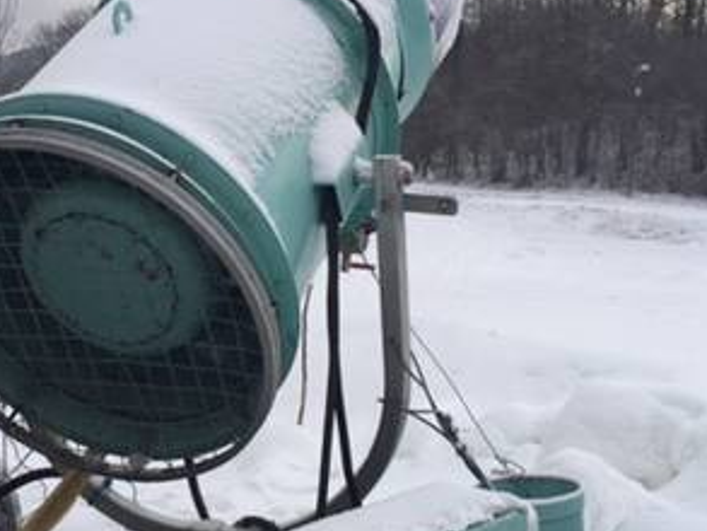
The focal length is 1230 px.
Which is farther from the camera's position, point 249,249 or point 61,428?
point 61,428

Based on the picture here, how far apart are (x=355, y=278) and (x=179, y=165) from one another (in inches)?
421

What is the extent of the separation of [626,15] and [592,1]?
135 centimetres

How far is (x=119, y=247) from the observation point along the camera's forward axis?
233 cm

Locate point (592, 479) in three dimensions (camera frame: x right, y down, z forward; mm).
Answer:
(961, 867, 5070)

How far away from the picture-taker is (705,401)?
6088 mm

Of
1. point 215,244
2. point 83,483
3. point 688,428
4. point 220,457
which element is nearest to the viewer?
point 215,244

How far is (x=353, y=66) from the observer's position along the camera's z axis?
2804mm

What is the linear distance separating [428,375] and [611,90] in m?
29.0

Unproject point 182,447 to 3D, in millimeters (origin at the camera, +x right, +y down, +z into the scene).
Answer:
(-382, 407, 2712)

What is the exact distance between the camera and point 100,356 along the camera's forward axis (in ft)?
8.57

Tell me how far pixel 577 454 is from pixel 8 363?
10.2 ft

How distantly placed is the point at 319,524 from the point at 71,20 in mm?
37482

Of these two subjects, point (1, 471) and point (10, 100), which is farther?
point (1, 471)

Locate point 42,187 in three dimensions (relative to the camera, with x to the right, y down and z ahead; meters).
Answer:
(-0.61, -0.15, 2.36)

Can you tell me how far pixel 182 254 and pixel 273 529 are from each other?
109cm

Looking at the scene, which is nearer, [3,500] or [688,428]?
[3,500]

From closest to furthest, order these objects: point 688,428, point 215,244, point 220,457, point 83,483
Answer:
point 215,244, point 220,457, point 83,483, point 688,428

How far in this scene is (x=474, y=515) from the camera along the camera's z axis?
7.51 ft

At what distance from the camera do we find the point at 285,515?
557cm

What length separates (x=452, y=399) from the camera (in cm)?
743

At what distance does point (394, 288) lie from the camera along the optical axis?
8.92 feet

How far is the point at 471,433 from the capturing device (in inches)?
260
